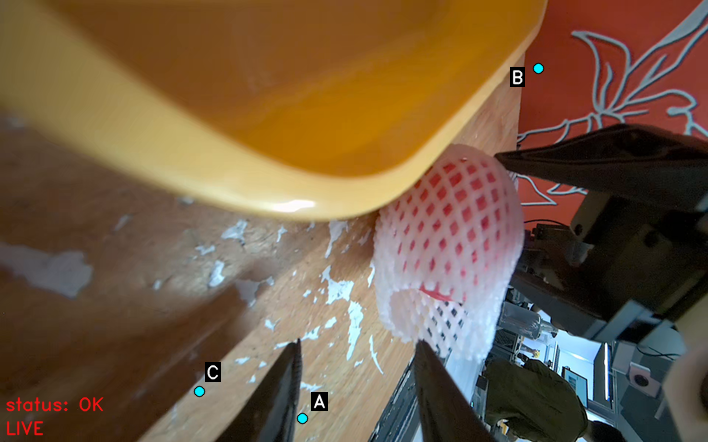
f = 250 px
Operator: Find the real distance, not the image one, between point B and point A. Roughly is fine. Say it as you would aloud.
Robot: sixty-nine centimetres
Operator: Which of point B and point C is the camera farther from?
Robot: point B
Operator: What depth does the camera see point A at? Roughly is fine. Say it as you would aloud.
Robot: fourteen centimetres
